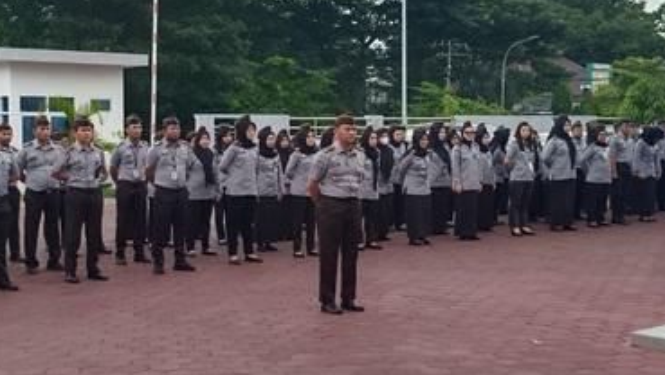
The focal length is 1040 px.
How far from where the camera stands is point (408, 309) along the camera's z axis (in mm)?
8894

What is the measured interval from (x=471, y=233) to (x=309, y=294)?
204 inches

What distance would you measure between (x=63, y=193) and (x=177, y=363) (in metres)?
4.90

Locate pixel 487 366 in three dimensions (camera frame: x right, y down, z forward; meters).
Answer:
(1.00, 1.16, 6.75)

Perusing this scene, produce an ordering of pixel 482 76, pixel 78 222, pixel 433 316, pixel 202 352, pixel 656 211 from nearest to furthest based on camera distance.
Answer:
pixel 202 352
pixel 433 316
pixel 78 222
pixel 656 211
pixel 482 76

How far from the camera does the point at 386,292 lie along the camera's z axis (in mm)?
9781

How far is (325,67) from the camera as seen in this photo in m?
42.4

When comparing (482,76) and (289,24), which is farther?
(482,76)

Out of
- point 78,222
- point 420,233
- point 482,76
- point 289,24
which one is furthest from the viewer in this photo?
point 482,76

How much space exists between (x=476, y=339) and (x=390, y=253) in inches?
211

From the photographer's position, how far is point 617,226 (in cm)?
1626

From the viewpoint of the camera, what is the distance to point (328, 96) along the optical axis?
127ft

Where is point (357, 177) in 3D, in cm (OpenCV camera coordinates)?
(21, -8, 877)

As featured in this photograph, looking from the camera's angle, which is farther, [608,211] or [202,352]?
[608,211]

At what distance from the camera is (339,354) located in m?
7.12

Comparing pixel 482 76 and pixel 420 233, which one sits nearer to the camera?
pixel 420 233

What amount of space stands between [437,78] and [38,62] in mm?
24841

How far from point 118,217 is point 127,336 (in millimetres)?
4693

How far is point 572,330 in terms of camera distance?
25.9 feet

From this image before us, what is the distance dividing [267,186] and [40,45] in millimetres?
22191

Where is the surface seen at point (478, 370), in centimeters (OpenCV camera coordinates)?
(93, 117, 666)

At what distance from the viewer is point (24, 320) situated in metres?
8.56

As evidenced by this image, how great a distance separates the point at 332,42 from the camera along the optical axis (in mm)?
42567
